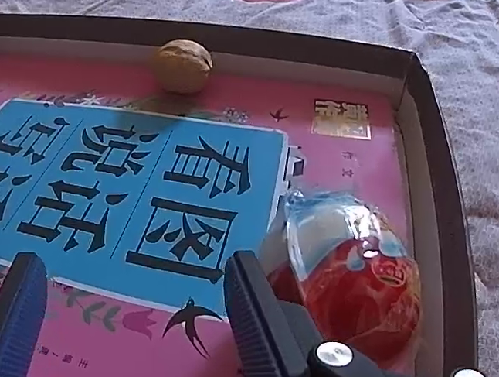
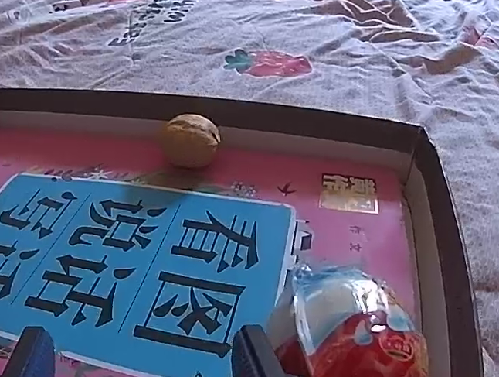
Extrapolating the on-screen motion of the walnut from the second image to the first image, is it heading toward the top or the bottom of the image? the top
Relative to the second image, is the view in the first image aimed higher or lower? lower
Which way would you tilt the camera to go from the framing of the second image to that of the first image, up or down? down
